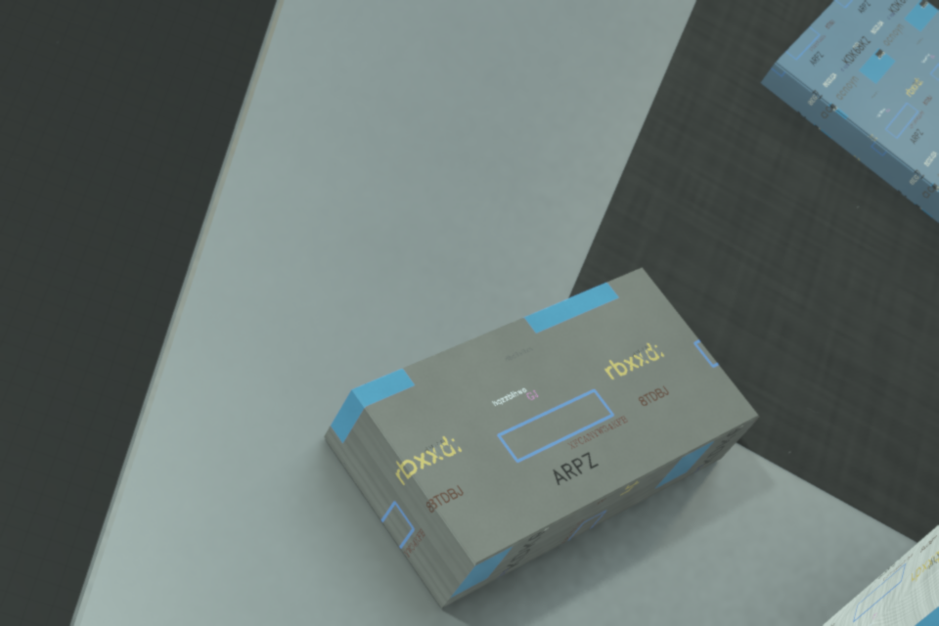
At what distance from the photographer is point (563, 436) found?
727mm

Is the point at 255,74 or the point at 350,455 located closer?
the point at 350,455

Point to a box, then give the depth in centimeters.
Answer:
(536, 431), 72.3 centimeters

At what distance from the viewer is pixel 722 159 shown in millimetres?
925

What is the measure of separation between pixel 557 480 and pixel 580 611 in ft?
0.19

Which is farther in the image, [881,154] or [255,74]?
[881,154]

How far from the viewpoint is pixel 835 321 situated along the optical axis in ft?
2.90

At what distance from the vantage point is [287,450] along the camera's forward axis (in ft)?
2.36

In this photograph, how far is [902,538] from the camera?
0.82 meters

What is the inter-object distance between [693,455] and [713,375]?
0.04 meters

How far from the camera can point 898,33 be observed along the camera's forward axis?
1023 mm

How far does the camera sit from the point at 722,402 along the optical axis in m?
0.77

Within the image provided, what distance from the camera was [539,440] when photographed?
0.72 metres

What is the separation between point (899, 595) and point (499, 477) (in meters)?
0.16

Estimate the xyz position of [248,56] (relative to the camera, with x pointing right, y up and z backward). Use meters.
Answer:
(-0.245, 0.285, -1.974)

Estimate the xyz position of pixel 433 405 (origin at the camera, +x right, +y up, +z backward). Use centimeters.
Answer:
(-1.4, -3.7, -71.1)

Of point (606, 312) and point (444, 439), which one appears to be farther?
point (606, 312)

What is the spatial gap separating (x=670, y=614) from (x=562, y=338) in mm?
124
